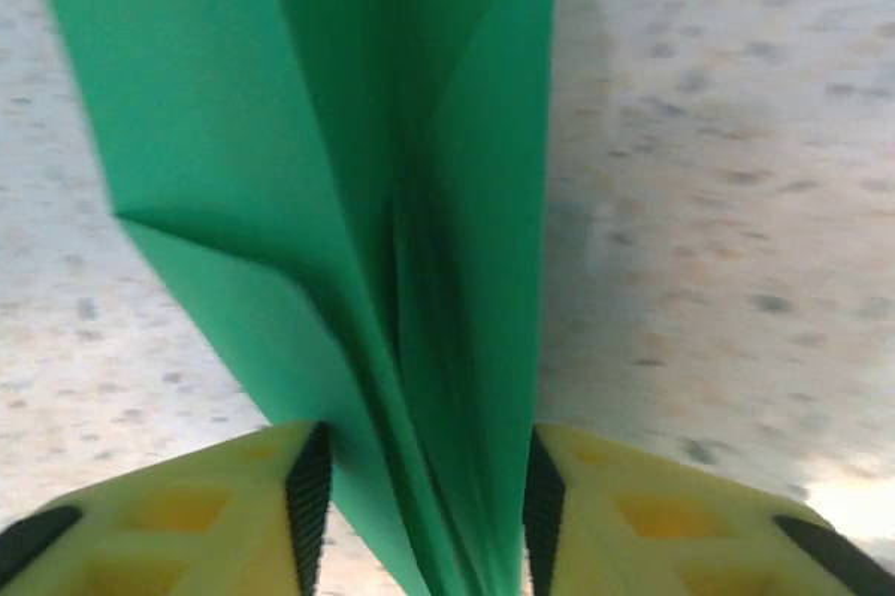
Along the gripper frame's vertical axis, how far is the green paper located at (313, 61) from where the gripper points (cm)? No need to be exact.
up by 5 centimeters
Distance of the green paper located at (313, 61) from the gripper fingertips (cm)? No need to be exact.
7 centimeters
